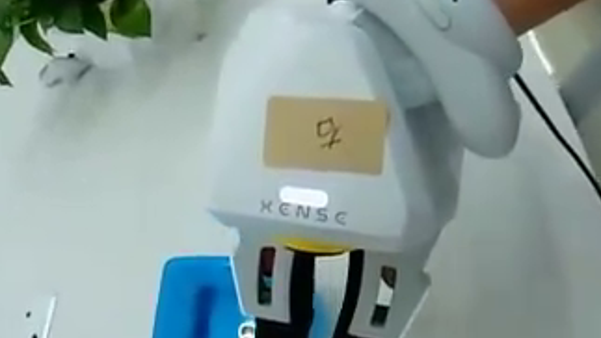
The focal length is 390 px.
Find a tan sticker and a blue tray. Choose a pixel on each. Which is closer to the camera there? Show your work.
Tan sticker: pixel (311, 134), depth: about 8.2 cm
Blue tray: pixel (196, 327), depth: about 31.2 cm
Depths: 8.2 < 31.2
Closer to the camera: tan sticker
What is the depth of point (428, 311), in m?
0.291
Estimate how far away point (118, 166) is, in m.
0.446
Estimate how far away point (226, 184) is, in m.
0.087
